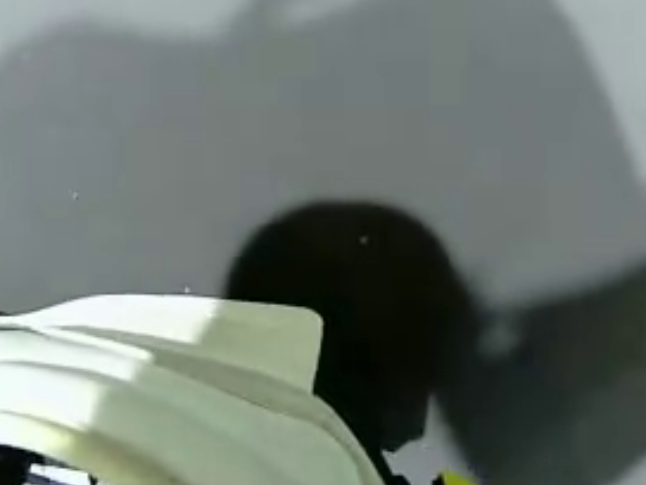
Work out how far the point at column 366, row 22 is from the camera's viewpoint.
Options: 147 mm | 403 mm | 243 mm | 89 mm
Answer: 147 mm
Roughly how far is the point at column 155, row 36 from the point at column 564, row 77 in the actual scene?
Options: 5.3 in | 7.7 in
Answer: 5.3 in
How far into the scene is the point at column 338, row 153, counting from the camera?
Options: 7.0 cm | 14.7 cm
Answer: 14.7 cm
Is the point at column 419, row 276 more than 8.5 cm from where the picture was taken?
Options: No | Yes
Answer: Yes
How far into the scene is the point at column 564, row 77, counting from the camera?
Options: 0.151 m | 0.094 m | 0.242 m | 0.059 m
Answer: 0.151 m
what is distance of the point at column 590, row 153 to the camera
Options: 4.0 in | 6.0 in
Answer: 6.0 in
